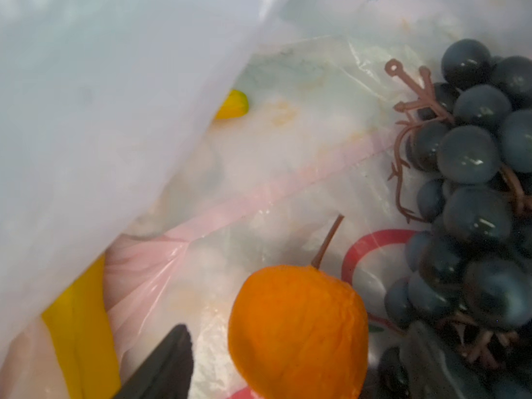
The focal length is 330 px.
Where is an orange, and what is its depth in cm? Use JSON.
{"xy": [298, 346], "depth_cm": 10.4}
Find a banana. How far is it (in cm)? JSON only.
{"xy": [79, 337], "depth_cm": 12.7}
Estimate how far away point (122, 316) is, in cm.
15.8
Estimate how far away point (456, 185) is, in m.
0.11
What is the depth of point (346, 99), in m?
0.16
